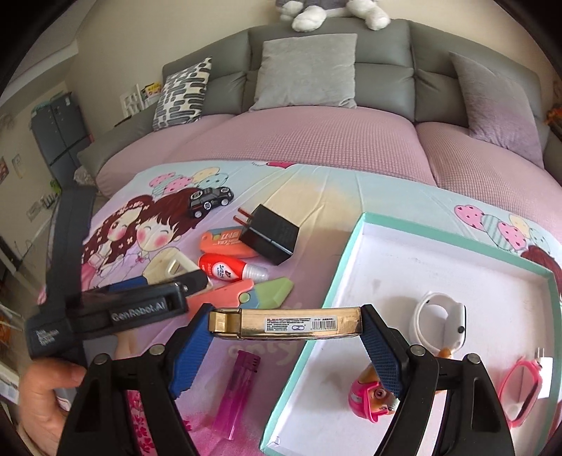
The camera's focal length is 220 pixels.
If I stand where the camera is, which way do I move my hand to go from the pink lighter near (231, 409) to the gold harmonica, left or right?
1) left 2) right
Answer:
2
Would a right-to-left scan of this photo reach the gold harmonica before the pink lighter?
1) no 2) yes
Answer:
2
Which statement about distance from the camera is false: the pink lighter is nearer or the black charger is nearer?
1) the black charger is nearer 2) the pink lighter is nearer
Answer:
1
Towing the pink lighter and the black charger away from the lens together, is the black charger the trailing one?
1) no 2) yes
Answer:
1
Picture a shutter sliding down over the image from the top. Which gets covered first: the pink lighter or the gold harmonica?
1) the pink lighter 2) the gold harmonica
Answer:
2
